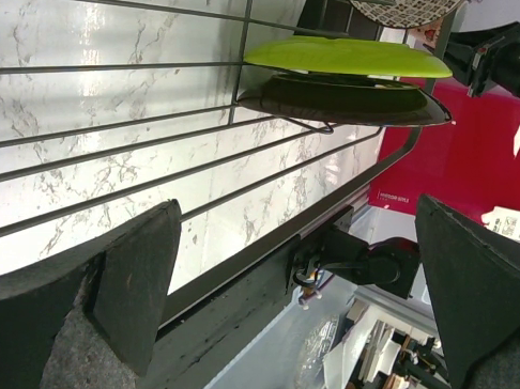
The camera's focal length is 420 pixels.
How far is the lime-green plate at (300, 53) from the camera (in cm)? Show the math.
True size ≈ 12.6 cm
Opposite edges: (252, 50), (443, 62)
Apparent size = √((443 − 252)² + (62 − 50)²) = 191 px
Distance = focal length × true size / apparent size = 420 × 12.6 / 191 = 27.7 cm
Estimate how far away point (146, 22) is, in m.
0.238
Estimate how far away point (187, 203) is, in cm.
32.6
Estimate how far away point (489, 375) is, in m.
0.089
